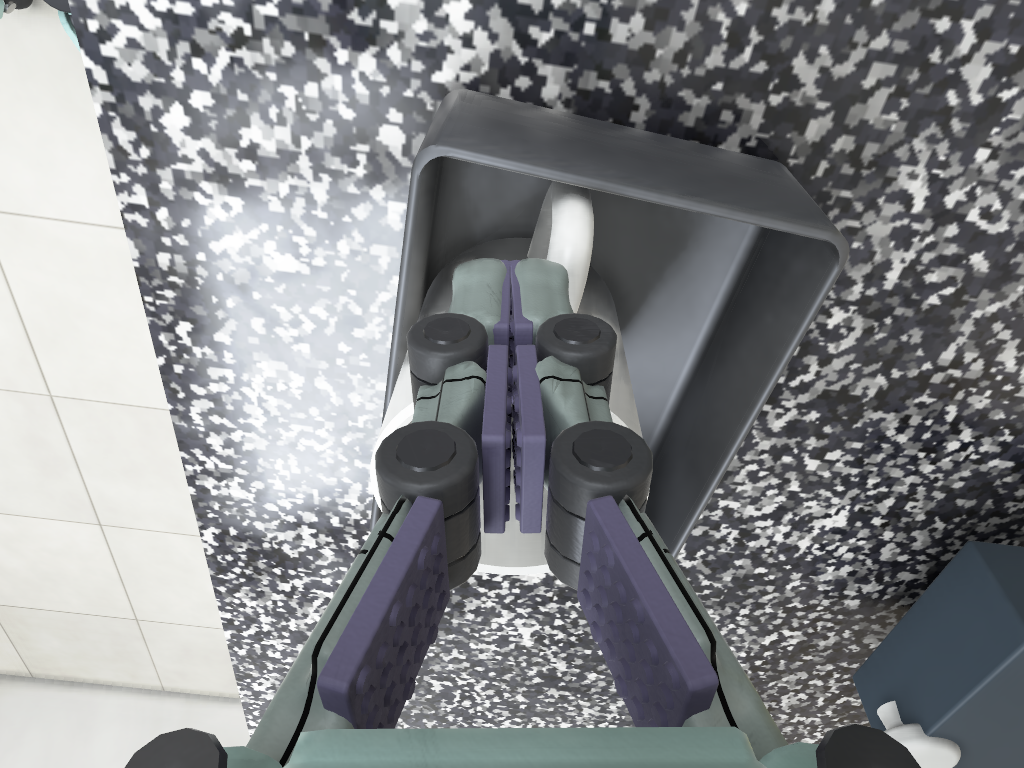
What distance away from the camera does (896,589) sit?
36.0 cm

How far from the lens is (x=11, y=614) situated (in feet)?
6.767

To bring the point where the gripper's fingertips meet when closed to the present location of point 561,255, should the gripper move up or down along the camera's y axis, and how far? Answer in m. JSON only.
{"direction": "up", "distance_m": 0.022}

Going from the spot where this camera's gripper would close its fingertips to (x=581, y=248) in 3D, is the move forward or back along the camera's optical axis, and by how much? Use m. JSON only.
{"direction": "forward", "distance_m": 0.022}

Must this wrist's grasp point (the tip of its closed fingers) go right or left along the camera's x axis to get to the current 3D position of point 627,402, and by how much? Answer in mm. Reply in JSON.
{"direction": "right", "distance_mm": 33}

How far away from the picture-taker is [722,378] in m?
0.241

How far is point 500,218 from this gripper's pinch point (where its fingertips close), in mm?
108

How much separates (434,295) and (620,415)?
0.086 metres

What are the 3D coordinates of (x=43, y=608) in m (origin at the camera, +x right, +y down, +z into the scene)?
(-1.445, 0.692, 2.035)

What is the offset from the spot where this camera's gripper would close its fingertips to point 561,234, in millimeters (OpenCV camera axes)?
(12, -28, 23)

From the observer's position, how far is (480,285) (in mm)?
135

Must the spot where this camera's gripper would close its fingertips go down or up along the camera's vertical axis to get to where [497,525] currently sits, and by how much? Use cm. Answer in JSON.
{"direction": "down", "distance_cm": 3.3}

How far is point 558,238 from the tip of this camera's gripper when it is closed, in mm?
38

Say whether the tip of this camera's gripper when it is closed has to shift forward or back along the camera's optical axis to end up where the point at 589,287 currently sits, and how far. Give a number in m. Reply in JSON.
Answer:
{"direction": "forward", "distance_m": 0.083}

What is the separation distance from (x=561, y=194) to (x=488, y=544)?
4.47 inches

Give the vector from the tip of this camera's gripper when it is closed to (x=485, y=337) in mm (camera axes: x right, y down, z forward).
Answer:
(-5, 1, -20)

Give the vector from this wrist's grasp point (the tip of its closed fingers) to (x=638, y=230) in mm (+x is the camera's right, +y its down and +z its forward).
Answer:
(45, -46, 96)

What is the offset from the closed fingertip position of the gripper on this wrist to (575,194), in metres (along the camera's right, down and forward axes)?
(0.017, -0.041, 0.034)

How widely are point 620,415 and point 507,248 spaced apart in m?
0.083

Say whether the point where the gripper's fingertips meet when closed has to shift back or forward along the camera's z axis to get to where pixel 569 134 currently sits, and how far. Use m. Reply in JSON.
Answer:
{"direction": "forward", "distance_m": 0.054}
